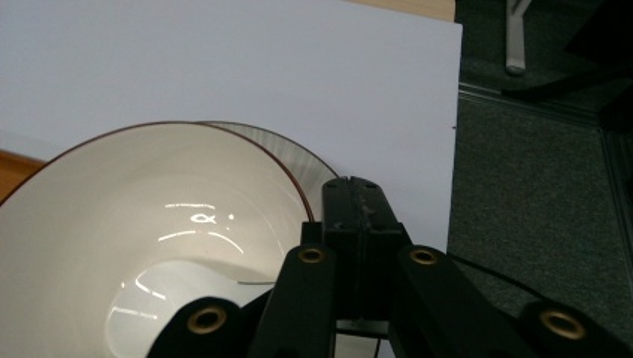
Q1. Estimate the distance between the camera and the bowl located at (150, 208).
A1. Depth: 14.7 centimeters.

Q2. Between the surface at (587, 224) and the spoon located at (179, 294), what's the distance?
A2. roughly 125.1 centimeters

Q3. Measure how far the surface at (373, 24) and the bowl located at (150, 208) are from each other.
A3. It comes to 24.7 centimeters.

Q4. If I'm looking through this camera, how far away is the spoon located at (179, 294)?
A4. 15.6 centimeters, roughly.

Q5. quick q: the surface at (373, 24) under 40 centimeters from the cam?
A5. yes

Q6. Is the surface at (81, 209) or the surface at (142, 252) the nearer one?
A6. That's the surface at (81, 209).

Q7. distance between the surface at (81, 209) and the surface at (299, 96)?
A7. Looks like 16.0 centimeters.

